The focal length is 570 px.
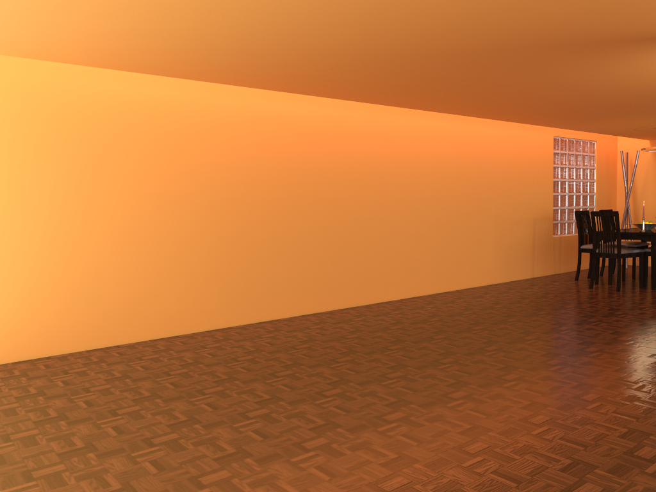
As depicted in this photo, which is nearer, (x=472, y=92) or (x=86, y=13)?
(x=86, y=13)

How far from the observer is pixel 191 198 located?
4.08 metres

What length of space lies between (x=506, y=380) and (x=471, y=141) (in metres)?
3.68

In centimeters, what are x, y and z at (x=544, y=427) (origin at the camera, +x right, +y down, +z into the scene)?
(86, 72, 226)

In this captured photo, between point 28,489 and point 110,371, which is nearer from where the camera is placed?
point 28,489

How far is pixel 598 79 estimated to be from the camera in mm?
3829

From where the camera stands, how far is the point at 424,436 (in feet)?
7.20

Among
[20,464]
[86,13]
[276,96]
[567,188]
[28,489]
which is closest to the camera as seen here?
[28,489]

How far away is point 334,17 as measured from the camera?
2472 mm

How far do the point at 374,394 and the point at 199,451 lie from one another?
917 mm

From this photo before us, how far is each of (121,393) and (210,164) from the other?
1.91 meters

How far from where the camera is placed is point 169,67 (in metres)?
3.28

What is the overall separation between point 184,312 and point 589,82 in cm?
326

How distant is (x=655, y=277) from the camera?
5.69 meters

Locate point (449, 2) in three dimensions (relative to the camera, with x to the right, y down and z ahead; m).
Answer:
(0.50, -0.99, 2.32)

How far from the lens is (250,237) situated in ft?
14.4

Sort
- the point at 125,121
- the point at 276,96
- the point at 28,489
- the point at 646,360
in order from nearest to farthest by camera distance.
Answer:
the point at 28,489
the point at 646,360
the point at 125,121
the point at 276,96

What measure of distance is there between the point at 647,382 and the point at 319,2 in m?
2.36

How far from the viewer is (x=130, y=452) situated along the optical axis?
2103 mm

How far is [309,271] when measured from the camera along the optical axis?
15.6 ft

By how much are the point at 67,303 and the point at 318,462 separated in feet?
7.58

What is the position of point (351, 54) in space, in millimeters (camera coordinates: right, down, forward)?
(127, -1037, 3080)

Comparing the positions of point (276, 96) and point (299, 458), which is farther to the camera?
point (276, 96)
